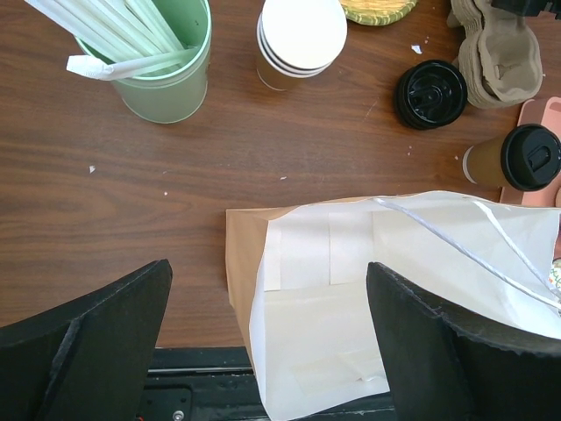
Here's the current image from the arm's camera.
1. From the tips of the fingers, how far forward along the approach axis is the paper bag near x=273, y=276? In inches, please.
6.4
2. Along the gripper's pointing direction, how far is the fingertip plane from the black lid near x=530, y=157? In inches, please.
10.2
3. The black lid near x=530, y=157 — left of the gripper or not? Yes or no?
No.
